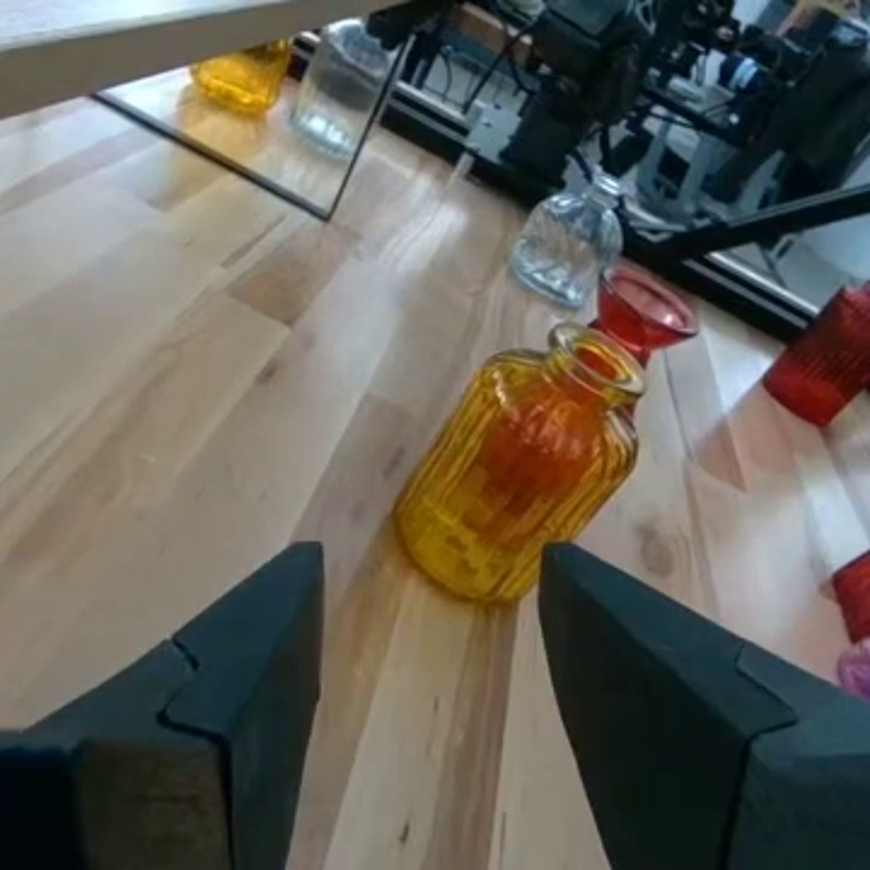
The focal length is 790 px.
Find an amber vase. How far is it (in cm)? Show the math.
Location: (530, 460)
Edge pixels: (426, 571), (619, 346)
Size in pixels = √((619 - 426)² + (571 - 346)²) = 296 px
Actual size ≈ 10.1 cm
Depth = focal length · actual size / size in pixels = 790 · 10.1 / 296 = 27.0 cm
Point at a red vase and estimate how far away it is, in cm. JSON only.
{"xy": [859, 337], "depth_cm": 53.9}
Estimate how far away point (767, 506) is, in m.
0.44
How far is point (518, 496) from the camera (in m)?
0.25
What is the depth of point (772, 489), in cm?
46.1
